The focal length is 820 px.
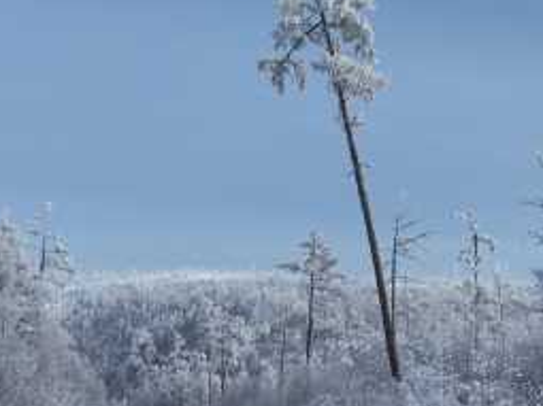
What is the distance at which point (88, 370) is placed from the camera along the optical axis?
33.9 metres

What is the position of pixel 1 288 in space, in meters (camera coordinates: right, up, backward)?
(-12.41, -3.93, -36.97)

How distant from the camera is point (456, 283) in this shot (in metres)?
49.3

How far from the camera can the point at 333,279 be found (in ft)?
174

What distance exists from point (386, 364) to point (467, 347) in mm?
6502

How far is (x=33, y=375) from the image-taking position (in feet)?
64.0

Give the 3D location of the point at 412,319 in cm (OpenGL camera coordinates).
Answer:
(586, -492, -3407)

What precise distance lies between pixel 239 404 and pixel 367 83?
37928 millimetres

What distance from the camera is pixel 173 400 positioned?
70382 mm

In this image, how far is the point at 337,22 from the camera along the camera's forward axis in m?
20.6

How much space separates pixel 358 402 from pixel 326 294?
3338cm

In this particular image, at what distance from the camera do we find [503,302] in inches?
1084

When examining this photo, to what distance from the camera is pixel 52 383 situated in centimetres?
2048

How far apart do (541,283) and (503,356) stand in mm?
16950

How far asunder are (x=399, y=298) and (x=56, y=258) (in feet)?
70.6

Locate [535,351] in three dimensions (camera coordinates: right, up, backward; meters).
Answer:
(4.01, -2.28, -12.42)

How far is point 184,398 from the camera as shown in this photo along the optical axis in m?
70.2

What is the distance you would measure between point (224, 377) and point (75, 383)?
5067cm
